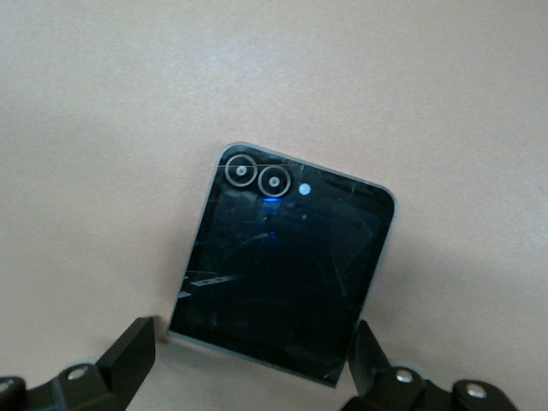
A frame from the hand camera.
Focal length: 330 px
phone position in the image: 286,257
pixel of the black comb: Not in view
depth of pixel 116,271: 148 millimetres
